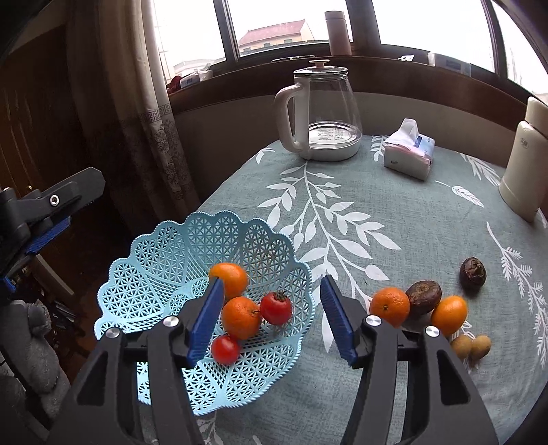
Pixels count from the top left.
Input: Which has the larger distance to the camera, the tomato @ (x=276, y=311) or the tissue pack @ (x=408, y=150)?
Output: tissue pack
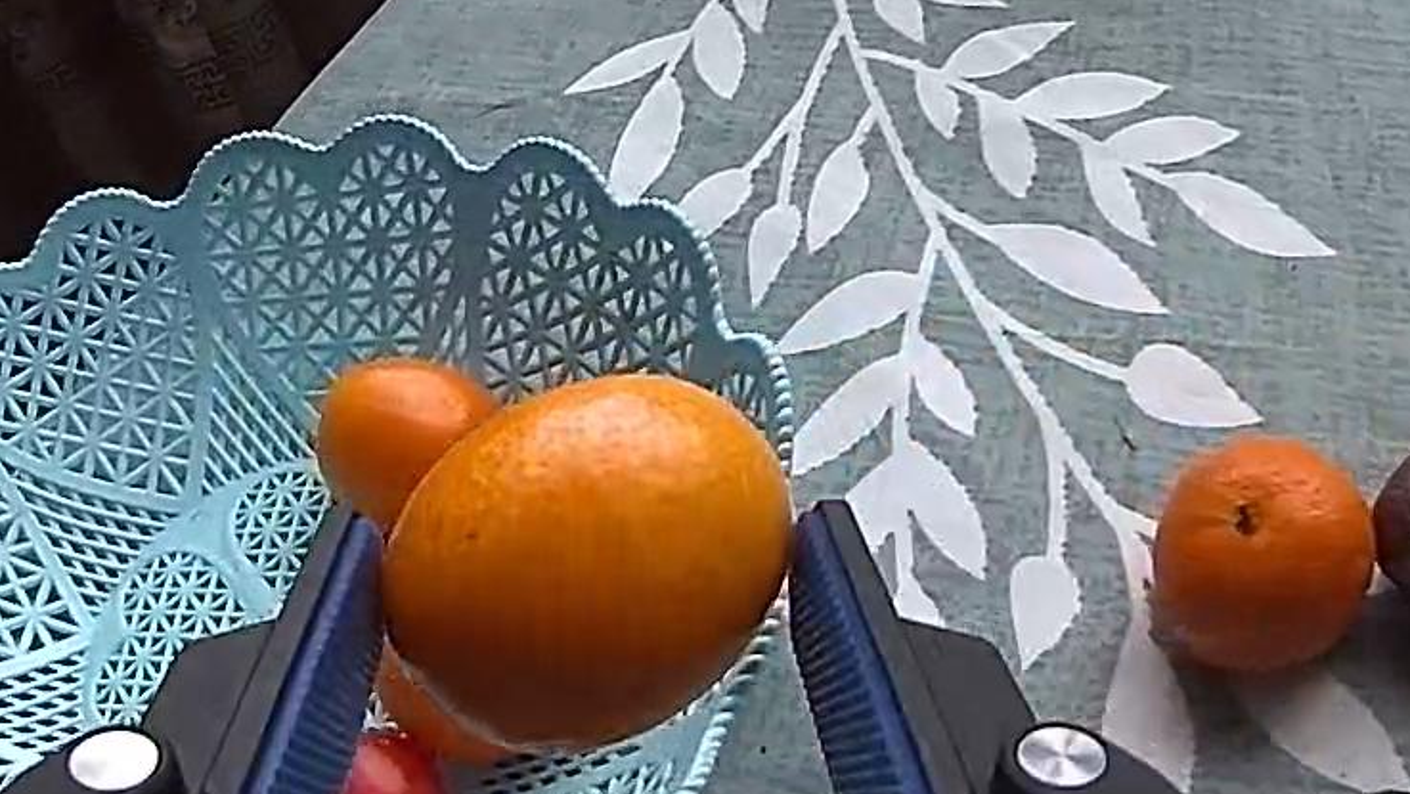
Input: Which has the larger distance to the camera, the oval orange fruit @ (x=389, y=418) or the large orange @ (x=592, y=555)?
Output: oval orange fruit
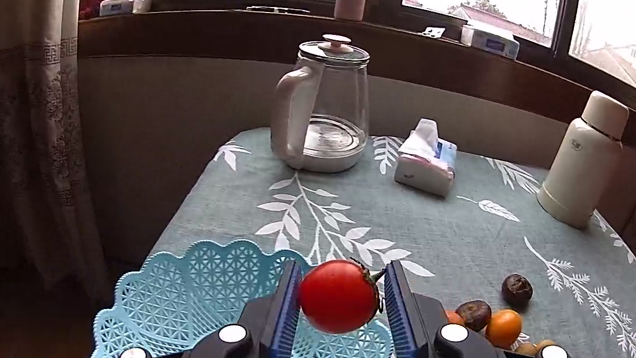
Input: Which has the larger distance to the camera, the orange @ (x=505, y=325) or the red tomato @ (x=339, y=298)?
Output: orange
